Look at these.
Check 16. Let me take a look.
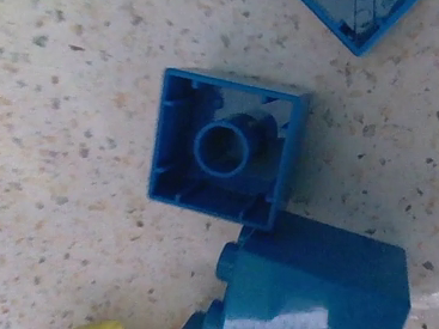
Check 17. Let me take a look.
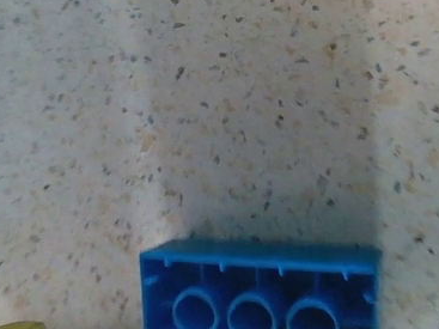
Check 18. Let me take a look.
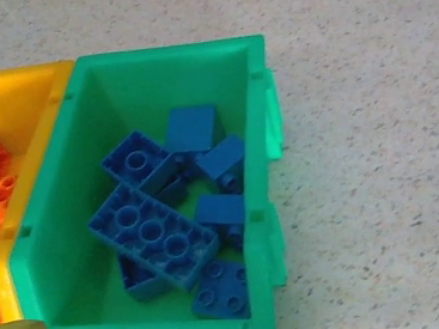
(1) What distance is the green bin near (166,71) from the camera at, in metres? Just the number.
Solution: 0.30
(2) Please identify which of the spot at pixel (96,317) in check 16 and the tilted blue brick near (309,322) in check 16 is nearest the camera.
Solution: tilted blue brick near (309,322) in check 16
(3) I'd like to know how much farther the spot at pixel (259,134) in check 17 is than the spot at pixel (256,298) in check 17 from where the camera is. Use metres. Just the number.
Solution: 0.02
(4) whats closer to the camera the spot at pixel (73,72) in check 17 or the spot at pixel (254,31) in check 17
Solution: spot at pixel (254,31) in check 17
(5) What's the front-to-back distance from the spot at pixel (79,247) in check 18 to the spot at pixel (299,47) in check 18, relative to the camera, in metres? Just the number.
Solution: 0.11
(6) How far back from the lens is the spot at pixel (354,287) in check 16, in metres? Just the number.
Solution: 0.10
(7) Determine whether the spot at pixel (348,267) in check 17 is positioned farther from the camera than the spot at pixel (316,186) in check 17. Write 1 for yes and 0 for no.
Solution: 0
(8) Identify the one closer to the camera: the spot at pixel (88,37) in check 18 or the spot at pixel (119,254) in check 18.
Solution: spot at pixel (119,254) in check 18
